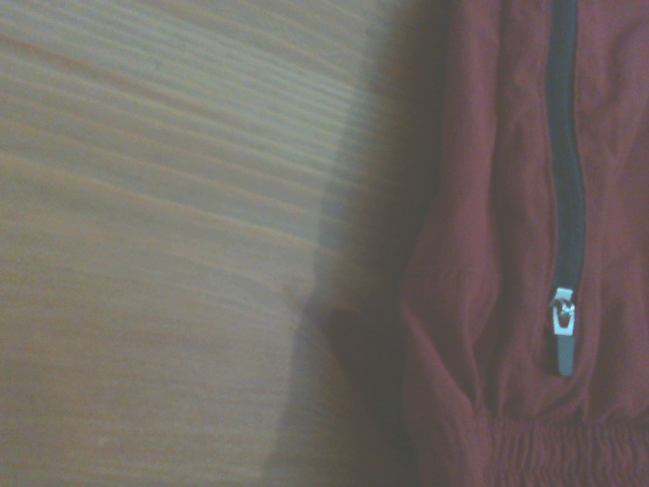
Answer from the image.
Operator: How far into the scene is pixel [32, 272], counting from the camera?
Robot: 120 mm
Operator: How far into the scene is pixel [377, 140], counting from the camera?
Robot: 160 mm
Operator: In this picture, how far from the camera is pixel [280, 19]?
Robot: 149 mm
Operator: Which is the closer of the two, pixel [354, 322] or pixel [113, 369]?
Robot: Pixel [113, 369]
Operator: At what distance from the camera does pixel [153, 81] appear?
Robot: 133 mm
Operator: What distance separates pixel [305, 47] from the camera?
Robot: 151 mm
